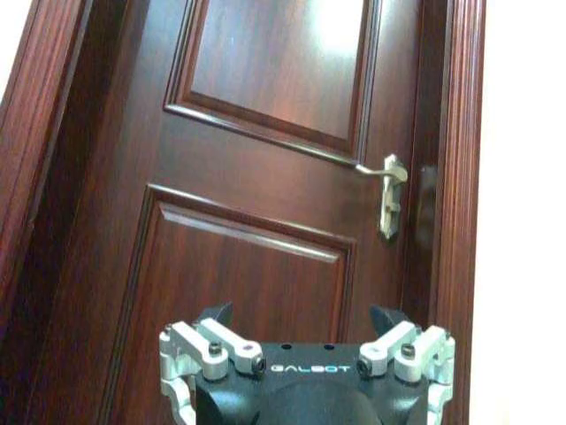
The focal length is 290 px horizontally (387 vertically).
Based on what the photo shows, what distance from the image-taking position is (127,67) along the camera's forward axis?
589 mm

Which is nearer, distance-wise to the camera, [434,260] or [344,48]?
[434,260]

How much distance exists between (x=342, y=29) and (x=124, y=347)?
0.692 metres

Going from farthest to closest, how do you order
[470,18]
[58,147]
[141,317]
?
[470,18] > [141,317] > [58,147]

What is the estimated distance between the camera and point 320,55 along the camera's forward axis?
0.670 m

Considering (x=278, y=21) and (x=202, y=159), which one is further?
(x=278, y=21)

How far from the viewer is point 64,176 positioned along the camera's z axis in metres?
0.488

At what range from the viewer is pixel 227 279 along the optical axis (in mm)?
569

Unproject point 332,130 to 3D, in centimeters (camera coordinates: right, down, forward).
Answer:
(9.8, -14.7, 64.8)

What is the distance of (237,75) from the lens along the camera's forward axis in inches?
24.73

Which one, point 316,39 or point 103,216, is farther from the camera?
point 316,39

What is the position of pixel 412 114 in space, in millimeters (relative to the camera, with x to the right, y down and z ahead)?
(293, -184, 684)

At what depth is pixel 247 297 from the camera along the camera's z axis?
22.47 inches

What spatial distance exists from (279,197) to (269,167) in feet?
0.167

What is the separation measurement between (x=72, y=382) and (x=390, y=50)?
0.840m

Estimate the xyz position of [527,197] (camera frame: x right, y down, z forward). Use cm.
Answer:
(48.1, -3.1, 58.3)

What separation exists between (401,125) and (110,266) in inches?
25.95

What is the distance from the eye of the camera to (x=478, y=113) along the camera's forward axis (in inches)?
22.55

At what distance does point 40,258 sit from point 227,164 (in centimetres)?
33.4

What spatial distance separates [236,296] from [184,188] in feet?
0.630

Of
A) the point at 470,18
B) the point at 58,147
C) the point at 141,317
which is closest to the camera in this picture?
the point at 58,147

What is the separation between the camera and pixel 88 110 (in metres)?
0.525

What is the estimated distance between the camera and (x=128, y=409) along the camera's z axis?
0.514m
